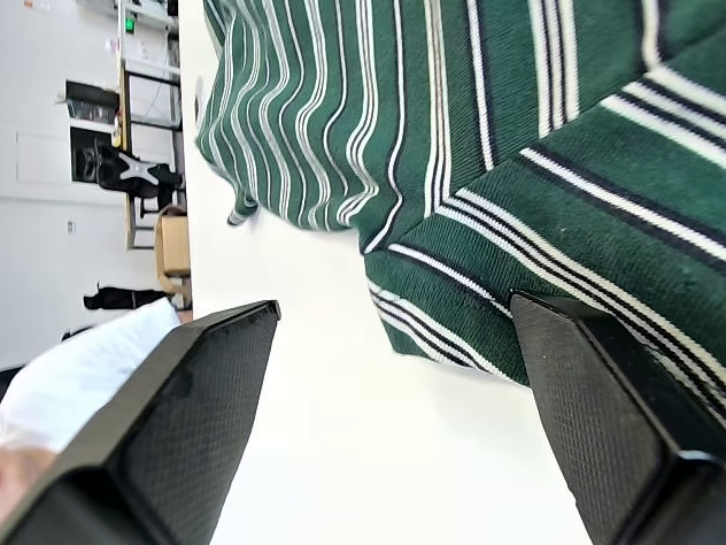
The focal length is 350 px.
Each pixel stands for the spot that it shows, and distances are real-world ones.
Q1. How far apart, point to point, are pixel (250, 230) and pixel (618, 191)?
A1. about 0.278 m

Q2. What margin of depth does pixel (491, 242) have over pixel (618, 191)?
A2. about 0.024 m

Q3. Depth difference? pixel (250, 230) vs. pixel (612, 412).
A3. about 0.253 m

